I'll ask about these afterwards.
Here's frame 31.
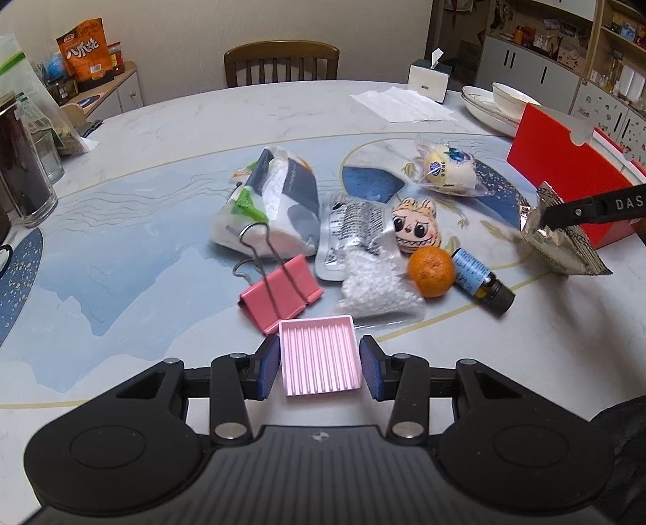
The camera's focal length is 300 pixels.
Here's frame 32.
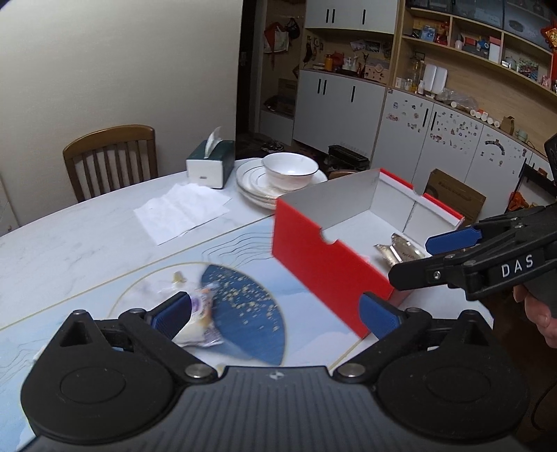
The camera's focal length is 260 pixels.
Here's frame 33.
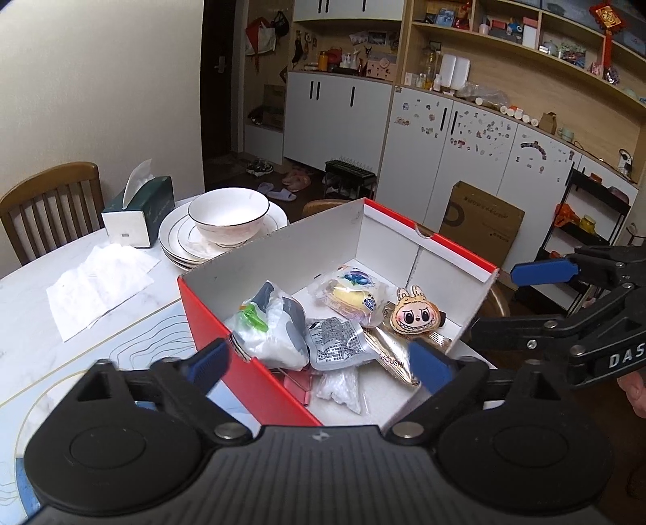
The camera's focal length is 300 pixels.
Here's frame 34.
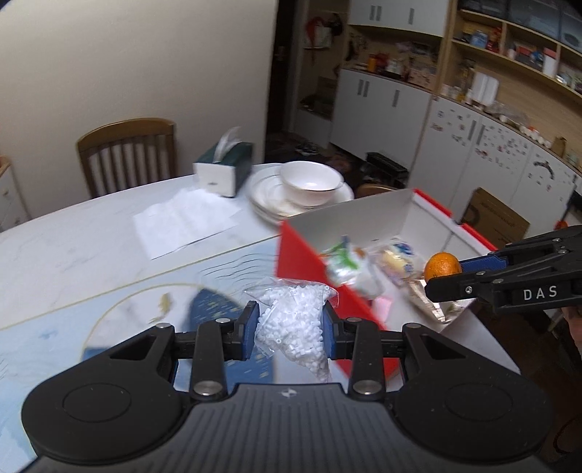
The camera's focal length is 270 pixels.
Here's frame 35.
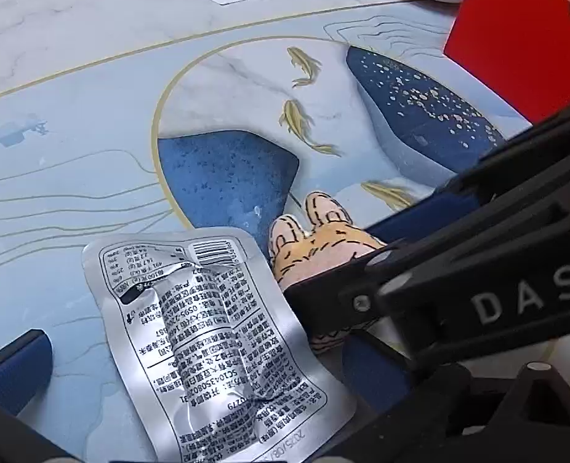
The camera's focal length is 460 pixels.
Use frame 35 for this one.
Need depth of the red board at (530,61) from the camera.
323 mm
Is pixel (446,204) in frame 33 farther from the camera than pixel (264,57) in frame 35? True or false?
true
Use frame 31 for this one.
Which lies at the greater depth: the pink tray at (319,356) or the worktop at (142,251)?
the worktop
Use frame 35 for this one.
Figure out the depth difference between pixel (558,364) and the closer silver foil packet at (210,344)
58 mm
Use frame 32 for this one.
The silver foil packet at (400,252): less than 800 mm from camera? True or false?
true
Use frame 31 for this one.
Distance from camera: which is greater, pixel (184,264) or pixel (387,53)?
pixel (387,53)
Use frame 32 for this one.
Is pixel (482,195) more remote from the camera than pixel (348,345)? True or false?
true
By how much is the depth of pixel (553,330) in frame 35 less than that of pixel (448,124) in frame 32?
1381 mm
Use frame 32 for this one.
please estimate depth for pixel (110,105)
899 mm
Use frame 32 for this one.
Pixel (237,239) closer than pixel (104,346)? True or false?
false
